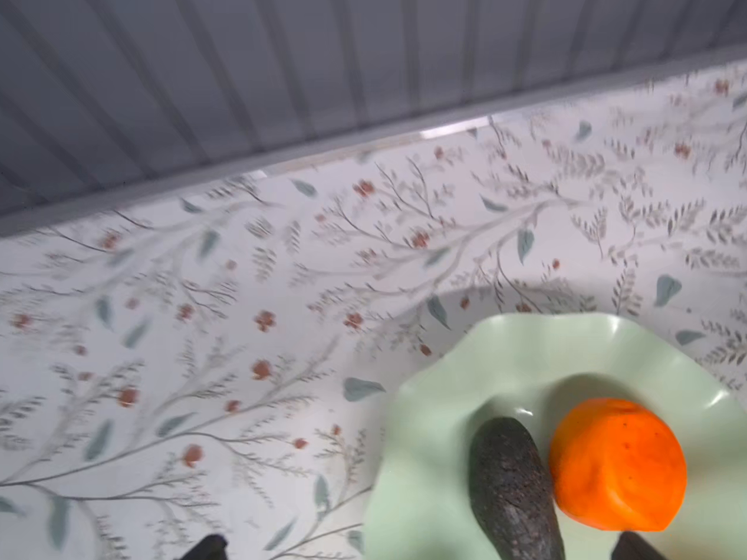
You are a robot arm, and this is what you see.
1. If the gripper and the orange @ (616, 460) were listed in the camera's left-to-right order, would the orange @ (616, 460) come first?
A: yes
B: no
B
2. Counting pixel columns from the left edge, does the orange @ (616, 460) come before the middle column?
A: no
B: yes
A
